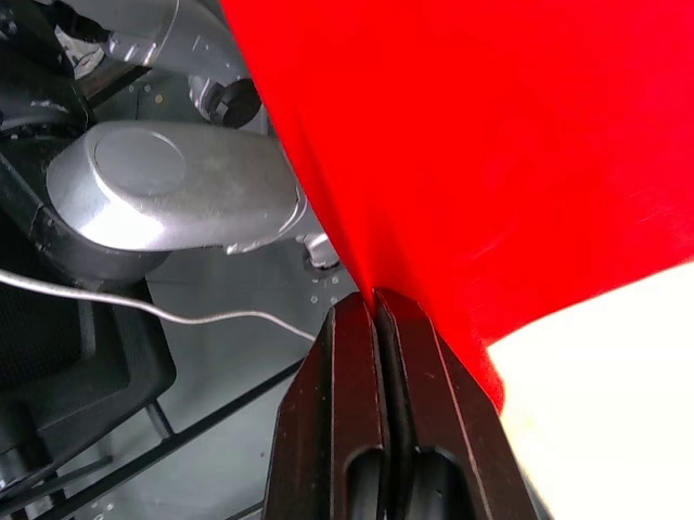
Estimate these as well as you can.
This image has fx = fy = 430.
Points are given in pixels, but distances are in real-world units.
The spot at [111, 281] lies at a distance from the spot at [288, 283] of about 20.4 in.
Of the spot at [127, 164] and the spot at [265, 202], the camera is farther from the spot at [265, 202].
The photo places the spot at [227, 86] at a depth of 23.1 in.
